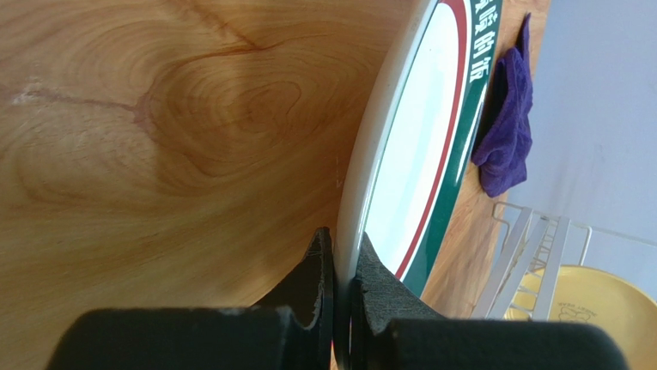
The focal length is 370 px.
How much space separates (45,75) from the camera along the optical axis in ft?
0.25

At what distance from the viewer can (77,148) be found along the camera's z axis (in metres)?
0.09

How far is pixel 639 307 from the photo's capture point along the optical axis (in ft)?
1.37

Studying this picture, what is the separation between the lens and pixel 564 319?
0.03 metres

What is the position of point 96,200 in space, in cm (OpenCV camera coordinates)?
(-5.5, 0.4, 9.1)

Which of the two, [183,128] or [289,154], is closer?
[183,128]

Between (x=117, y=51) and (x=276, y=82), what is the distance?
0.173 feet

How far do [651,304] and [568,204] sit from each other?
0.34 metres

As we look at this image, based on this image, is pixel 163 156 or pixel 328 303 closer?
pixel 328 303

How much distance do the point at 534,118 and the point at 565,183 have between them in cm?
14.0

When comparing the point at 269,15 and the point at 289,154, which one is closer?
the point at 269,15

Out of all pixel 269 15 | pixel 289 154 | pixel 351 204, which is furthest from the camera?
pixel 289 154

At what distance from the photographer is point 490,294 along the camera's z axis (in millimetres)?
398

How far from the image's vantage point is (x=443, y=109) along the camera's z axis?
205 millimetres

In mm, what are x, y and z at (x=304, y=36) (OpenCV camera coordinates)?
(-9, -54, 135)

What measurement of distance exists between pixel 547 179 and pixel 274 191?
2.405 ft

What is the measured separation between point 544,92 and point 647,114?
16.4 cm

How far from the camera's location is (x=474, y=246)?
541 mm

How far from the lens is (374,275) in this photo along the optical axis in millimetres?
93

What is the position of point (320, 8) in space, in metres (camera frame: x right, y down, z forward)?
(-0.003, -0.066, 0.139)

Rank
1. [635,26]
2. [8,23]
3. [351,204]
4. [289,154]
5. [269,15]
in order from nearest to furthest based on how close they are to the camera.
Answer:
[8,23] → [351,204] → [269,15] → [289,154] → [635,26]

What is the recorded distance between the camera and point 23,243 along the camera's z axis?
0.08m

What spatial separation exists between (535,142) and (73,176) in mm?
782
